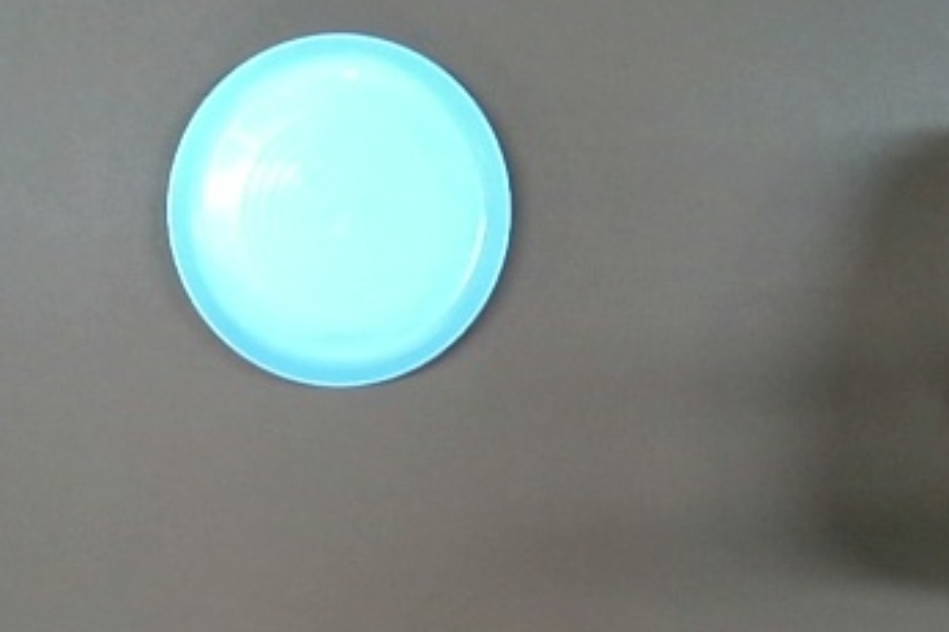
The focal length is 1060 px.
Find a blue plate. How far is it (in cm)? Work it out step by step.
Location: (340, 198)
Endpoints: (339, 34), (339, 384)
Span in pixels = 384 - 34 = 350 px
Real span ≈ 18.6 cm
Depth = focal length · real span / span in pixels = 1060 · 18.6 / 350 = 56.3 cm
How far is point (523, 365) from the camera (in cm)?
60.2
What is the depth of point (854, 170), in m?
0.57
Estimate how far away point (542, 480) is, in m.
0.61
